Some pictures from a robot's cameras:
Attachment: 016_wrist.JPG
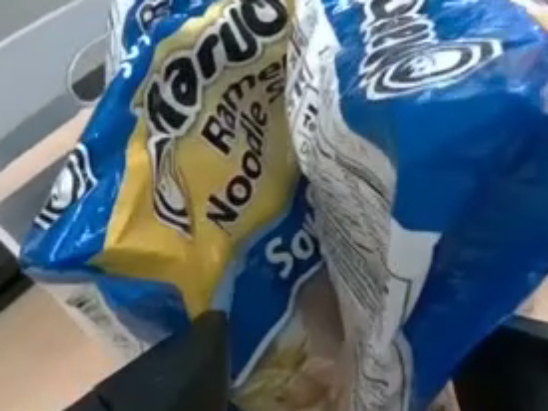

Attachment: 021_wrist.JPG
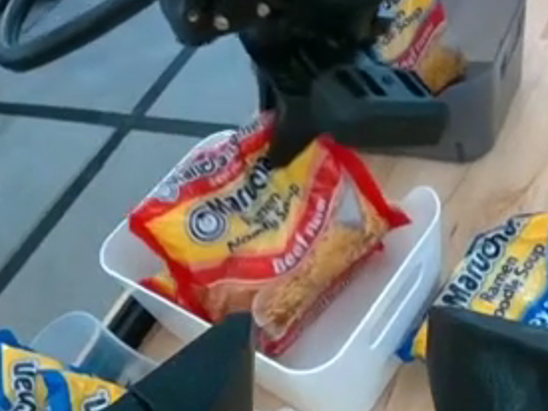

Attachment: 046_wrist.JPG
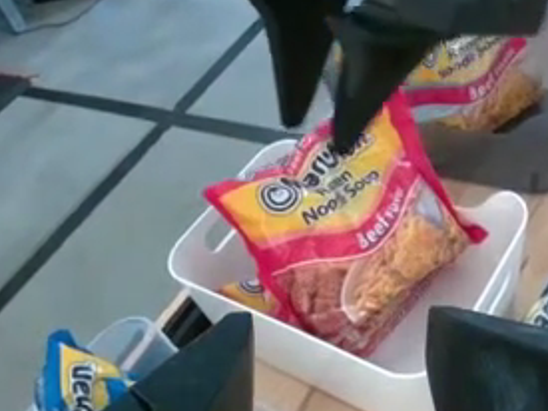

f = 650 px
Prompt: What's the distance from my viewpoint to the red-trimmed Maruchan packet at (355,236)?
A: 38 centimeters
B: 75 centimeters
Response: A

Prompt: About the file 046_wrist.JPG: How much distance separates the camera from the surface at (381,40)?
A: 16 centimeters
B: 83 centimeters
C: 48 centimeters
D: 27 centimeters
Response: D

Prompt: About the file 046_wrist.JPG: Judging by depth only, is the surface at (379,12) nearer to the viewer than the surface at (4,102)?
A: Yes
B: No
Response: A

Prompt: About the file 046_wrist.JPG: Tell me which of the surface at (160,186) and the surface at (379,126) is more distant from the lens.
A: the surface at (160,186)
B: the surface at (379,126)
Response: A

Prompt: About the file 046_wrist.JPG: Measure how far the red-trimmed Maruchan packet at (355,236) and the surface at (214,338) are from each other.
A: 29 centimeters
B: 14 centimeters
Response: A

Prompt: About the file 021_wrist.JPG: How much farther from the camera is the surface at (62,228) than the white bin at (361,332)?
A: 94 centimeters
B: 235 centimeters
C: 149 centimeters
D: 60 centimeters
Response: C

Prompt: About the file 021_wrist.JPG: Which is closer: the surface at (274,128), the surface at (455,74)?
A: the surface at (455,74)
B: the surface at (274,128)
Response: B

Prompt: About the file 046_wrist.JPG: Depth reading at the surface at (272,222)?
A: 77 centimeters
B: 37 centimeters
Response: B

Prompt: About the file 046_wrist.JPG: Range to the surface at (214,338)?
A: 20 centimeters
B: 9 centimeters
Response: B

